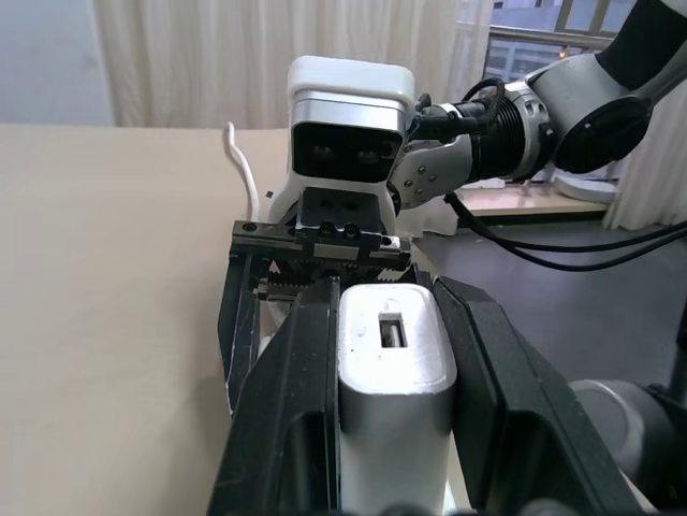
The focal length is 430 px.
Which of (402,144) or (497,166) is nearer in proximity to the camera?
(402,144)

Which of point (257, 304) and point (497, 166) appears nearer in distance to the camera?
point (257, 304)

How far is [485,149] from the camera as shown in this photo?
27.6 centimetres

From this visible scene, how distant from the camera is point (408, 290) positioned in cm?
9.9

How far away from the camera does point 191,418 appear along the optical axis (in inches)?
7.17

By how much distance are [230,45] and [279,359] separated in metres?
1.173

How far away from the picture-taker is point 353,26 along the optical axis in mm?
1141

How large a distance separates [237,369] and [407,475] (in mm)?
84

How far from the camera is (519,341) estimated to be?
0.230 feet

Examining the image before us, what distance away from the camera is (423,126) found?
0.177 meters

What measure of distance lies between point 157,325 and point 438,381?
0.199 m

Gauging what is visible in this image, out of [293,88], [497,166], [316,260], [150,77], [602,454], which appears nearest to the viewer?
[602,454]

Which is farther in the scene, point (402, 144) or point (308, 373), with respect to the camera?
point (402, 144)

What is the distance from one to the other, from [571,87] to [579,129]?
0.101 feet

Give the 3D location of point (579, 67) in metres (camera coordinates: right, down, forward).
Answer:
(0.156, -0.127, 0.276)

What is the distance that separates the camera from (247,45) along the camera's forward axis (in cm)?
107.2

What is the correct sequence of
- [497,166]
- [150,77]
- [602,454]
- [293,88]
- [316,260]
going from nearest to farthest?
[602,454] < [293,88] < [316,260] < [497,166] < [150,77]

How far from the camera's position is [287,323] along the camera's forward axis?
0.258 feet

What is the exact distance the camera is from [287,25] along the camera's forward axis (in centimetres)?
107.6

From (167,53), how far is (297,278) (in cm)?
108.4

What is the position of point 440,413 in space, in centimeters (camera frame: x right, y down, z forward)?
(1.8, 2.8, 7.6)

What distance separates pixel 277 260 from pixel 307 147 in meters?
0.053

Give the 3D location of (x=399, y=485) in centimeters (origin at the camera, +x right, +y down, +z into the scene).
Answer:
(1.1, 4.5, 8.4)
